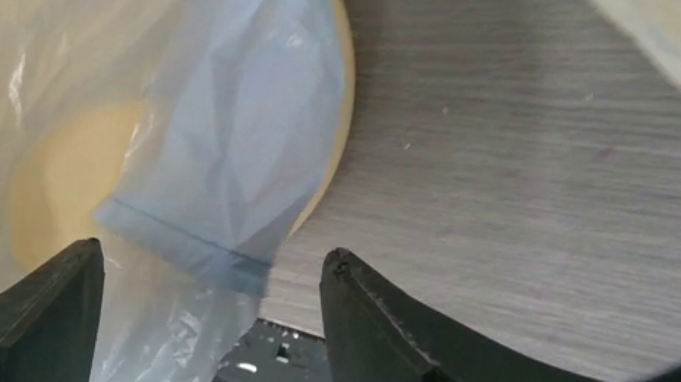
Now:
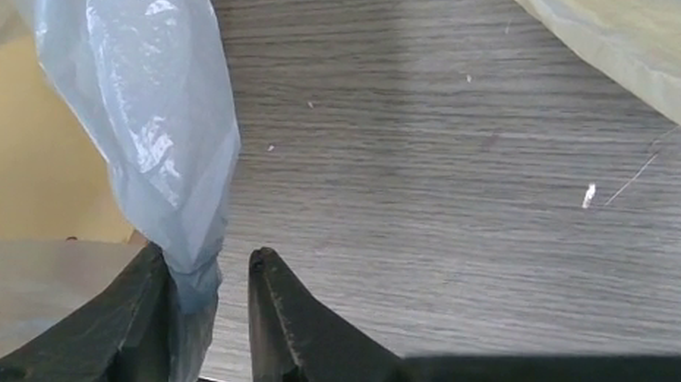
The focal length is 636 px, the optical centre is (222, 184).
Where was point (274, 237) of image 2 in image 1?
[402, 223]
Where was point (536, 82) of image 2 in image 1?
[652, 104]
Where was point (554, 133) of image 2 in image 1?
[665, 149]
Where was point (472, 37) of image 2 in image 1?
[595, 61]
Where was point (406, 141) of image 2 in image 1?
[528, 147]
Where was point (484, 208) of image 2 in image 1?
[594, 211]
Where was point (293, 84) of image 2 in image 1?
[431, 92]
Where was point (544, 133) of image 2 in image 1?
[655, 149]
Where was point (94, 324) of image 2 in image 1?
on the gripper
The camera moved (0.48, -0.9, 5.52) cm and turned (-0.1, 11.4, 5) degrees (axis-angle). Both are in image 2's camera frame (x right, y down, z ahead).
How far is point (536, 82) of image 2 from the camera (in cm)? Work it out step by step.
Match in image 1: (652, 104)
Lens distortion: small
Corrected for the turn = (652, 104) rotated by (0.1, -11.4, -5) degrees = (480, 83)
Parallax in x = 480 − 536 = -56 px
Pixels from centre = 480 − 222 = 258 px
Depth = (focal length × move right − pixels from centre × move ahead) ÷ parallax = (636 × 0.48 − 258 × 5.52) ÷ (-56) = (305.28 − 1424.16) ÷ (-56) = -1118.88 ÷ (-56) = 20.0 cm
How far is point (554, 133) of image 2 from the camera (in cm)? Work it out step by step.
Match in image 1: (665, 149)
Lens distortion: small
Corrected for the turn = (665, 149) rotated by (0.1, -11.4, -5) degrees = (494, 122)
Parallax in x = 494 − 554 = -60 px
Pixels from centre = 494 − 222 = 272 px
Depth = (focal length × move right − pixels from centre × move ahead) ÷ parallax = (636 × 0.48 − 272 × 5.52) ÷ (-60) = (305.28 − 1501.44) ÷ (-60) = -1196.16 ÷ (-60) = 19.9 cm
